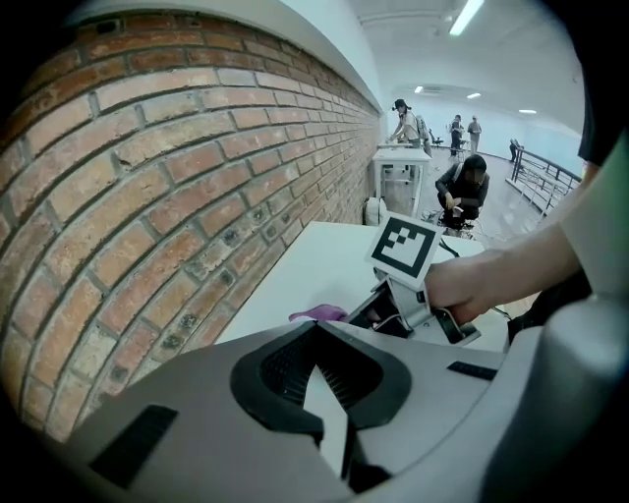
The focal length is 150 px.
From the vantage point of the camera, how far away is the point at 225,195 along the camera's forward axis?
0.913ft

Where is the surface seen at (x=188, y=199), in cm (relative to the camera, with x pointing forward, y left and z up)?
(21.4, 22.2, 9.1)

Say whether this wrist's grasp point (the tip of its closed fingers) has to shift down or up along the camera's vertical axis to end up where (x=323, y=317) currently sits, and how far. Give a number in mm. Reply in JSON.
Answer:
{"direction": "down", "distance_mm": 50}

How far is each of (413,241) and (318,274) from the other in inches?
11.20

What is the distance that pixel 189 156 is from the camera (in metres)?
0.195

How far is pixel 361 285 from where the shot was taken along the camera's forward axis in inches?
13.51

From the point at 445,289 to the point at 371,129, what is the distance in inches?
97.15

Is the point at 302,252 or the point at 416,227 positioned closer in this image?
the point at 416,227

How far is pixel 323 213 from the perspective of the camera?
2.291 feet

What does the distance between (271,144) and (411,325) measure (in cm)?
48.6

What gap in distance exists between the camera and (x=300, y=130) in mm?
447

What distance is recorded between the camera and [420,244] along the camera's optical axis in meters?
0.126

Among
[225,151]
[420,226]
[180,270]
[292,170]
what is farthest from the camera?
[292,170]

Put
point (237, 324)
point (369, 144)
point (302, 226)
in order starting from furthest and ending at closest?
point (369, 144) → point (302, 226) → point (237, 324)

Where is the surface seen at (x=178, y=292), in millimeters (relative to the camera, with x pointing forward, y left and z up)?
(215, 247, -77)

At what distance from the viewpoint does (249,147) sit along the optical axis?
30.1cm

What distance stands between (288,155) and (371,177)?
1.795 meters

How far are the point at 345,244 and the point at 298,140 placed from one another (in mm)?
394

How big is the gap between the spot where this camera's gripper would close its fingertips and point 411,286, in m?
0.086

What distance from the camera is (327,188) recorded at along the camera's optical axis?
0.701m

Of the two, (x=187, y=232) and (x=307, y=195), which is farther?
(x=307, y=195)

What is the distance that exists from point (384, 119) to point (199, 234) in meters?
3.850

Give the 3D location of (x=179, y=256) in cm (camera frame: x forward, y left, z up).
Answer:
(21.4, 23.8, -1.1)

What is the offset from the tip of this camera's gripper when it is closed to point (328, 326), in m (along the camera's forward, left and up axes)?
(-0.016, -0.003, 0.002)

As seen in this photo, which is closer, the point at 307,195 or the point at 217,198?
the point at 217,198

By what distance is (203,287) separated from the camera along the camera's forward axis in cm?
26.1

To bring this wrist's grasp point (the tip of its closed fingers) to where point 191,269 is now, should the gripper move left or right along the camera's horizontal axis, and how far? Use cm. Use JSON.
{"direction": "left", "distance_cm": 23.8}
